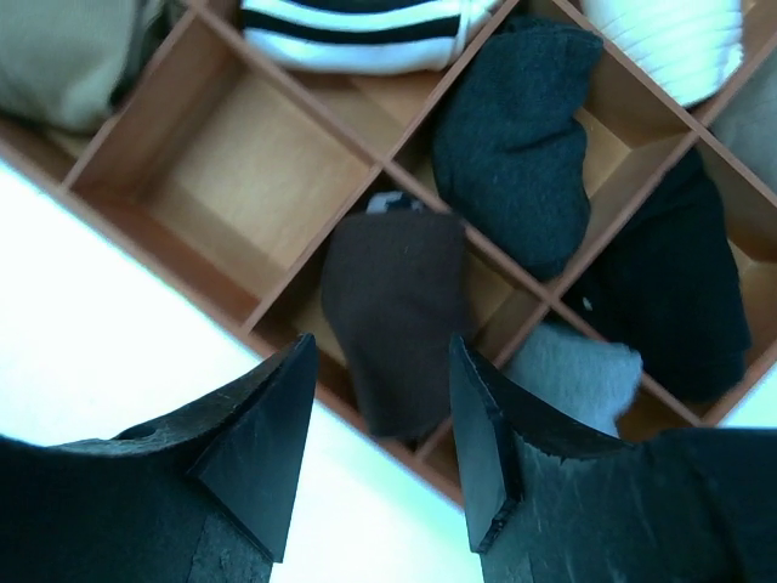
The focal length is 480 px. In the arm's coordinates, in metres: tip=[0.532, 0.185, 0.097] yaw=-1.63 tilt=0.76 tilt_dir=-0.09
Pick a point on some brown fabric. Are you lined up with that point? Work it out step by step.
Brown fabric: pixel (392, 284)
Going straight down, the gripper lands at: (382, 331)
Error right in the image ≈ 0.003 m
Error up in the image ≈ 0.017 m
Image right, in the arm's axes = (cos(yaw), sin(yaw)) = (cos(-1.63), sin(-1.63)) = (-0.059, -0.998)
Image up, in the arm's axes = (-sin(yaw), cos(yaw)) = (0.998, -0.059)
Move = error right × image right + error up × image up = 0.003 × (-0.059, -0.998) + 0.017 × (0.998, -0.059) = (0.017, -0.004) m
New position = tip + move = (0.532, 0.185) + (0.017, -0.004) = (0.549, 0.181) m
Length of the move = √(0.017² + (-0.004)²) = 0.017 m
Lined up (within 0.02 m)? 0.017 < 0.02, so yes
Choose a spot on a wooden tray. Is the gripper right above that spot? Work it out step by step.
Wooden tray: pixel (225, 173)
Going straight down, the gripper lands at: (382, 331)
Error right in the image ≈ -0.072 m
Error up in the image ≈ 0.063 m
Image right, in the arm's axes = (cos(yaw), sin(yaw)) = (cos(-1.63), sin(-1.63)) = (-0.059, -0.998)
Image up, in the arm's axes = (-sin(yaw), cos(yaw)) = (0.998, -0.059)
Move = error right × image right + error up × image up = -0.072 × (-0.059, -0.998) + 0.063 × (0.998, -0.059) = (0.067, 0.068) m
New position = tip + move = (0.532, 0.185) + (0.067, 0.068) = (0.599, 0.253) m
Length of the move = √(0.067² + 0.068²) = 0.095 m
Lined up (within 0.02 m)? 0.095 ≥ 0.02, so no
